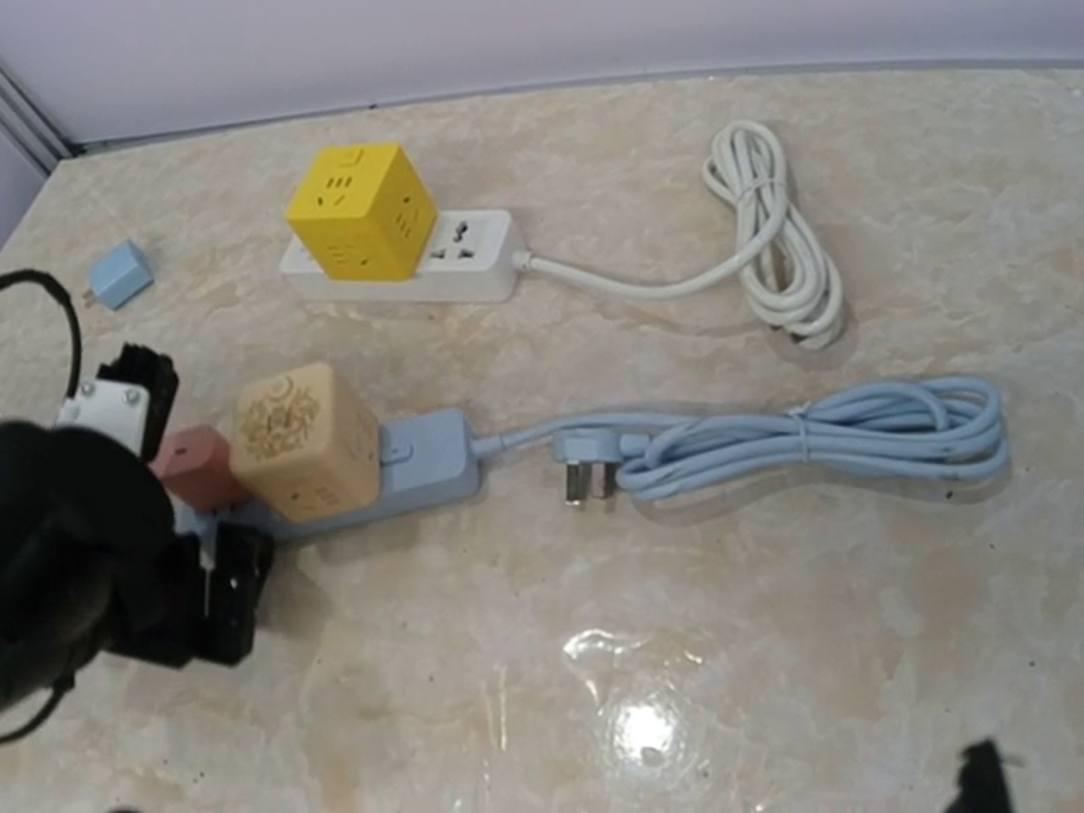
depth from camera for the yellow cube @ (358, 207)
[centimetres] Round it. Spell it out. Forty-seven centimetres.
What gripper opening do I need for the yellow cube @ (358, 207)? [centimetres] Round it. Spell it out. Nine centimetres.
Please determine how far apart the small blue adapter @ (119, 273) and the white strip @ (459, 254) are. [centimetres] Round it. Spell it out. Thirty centimetres.
